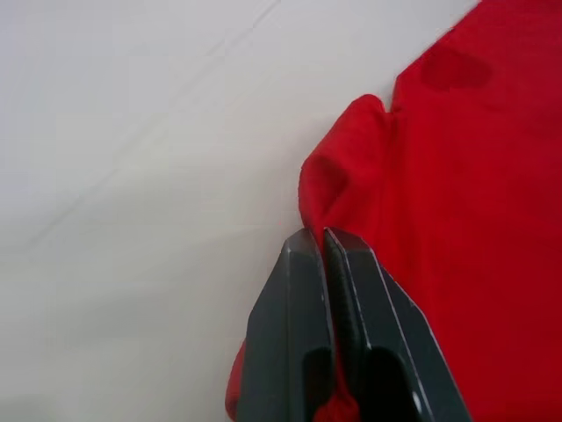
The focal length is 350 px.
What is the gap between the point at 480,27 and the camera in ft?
0.690

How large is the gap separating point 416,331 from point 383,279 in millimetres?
12

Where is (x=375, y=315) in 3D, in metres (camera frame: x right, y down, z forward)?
(0.017, 0.019, 0.062)

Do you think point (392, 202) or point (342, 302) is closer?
point (342, 302)

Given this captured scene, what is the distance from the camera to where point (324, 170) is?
0.106 metres

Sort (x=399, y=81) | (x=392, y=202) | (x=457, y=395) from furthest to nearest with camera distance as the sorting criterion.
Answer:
(x=399, y=81) > (x=392, y=202) > (x=457, y=395)

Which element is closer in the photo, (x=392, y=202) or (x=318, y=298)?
(x=318, y=298)

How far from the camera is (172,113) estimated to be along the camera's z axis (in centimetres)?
20.3

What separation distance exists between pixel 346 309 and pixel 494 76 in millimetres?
184

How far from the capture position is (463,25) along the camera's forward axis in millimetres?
215

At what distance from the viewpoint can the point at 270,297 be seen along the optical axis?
66 mm

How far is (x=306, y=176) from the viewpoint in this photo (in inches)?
4.08

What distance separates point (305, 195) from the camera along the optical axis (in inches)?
3.90

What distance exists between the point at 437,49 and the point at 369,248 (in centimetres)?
17.6

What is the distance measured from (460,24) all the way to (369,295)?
0.749 ft

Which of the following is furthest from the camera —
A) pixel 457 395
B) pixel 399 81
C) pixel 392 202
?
pixel 399 81

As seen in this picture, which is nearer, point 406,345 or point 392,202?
point 406,345

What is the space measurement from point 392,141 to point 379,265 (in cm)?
9.4

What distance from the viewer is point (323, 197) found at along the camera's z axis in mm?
101

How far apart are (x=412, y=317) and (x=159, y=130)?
17.5cm

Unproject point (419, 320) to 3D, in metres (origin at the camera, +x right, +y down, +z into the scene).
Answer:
(0.025, 0.020, 0.062)

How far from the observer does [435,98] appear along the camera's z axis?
17.6cm

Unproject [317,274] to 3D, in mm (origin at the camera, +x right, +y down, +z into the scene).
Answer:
(7, 13, 68)
